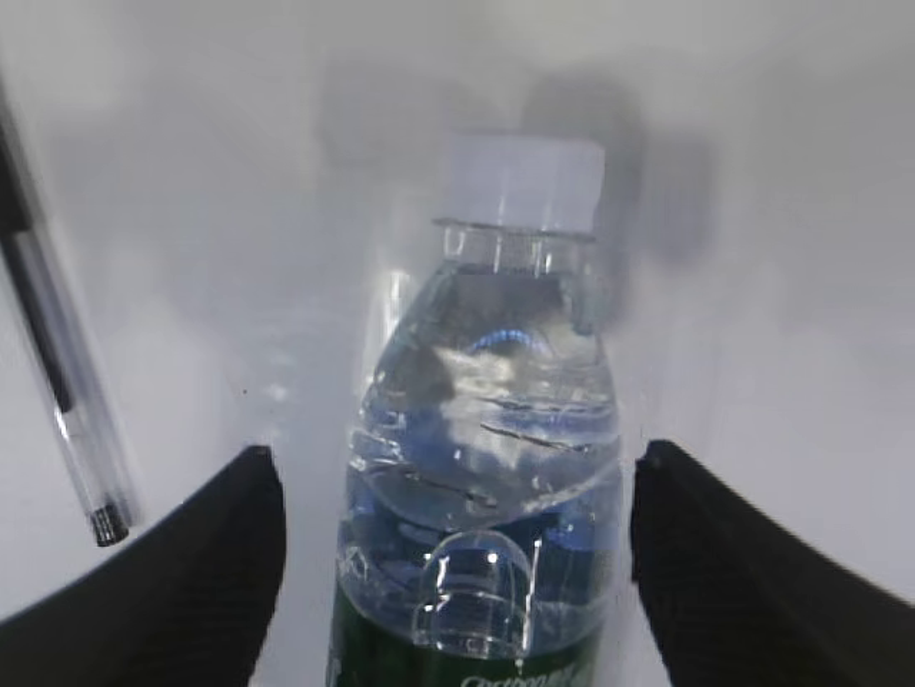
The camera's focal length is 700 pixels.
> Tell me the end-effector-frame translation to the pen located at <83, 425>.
9.6 cm left, 3.0 cm down, 6.0 cm forward
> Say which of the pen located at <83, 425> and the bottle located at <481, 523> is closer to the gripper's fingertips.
bottle
